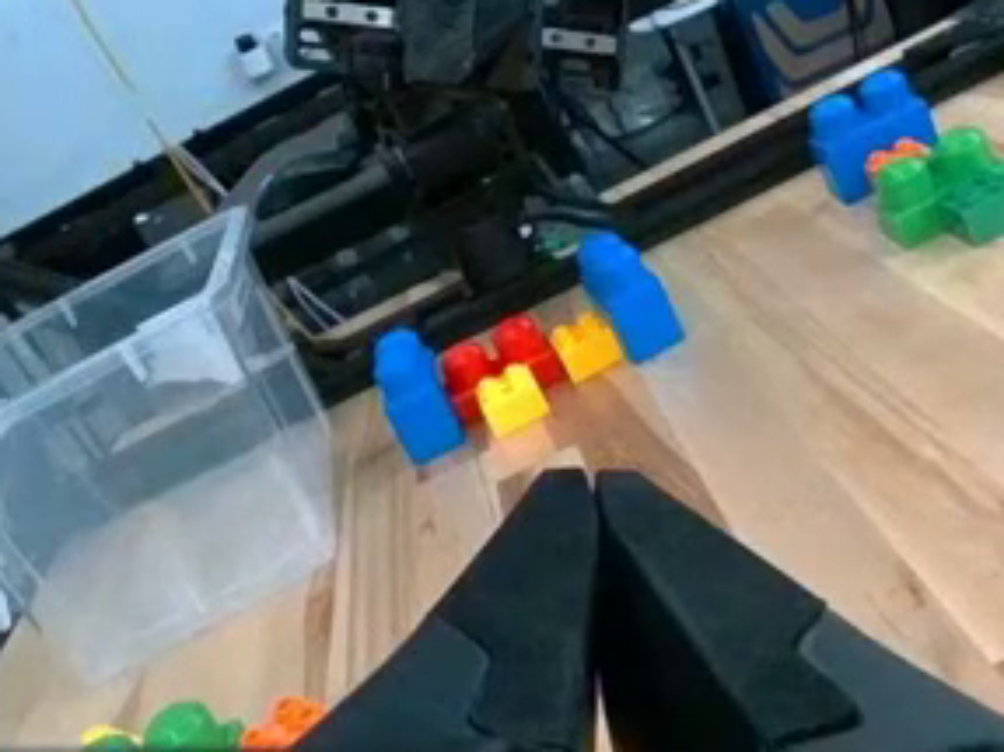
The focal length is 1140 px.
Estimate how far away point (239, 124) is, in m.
3.51
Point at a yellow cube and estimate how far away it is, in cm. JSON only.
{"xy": [515, 407], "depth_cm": 60.3}
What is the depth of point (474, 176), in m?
0.74
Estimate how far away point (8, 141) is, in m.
3.42
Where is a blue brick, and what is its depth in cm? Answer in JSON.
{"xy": [407, 369], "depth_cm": 61.6}
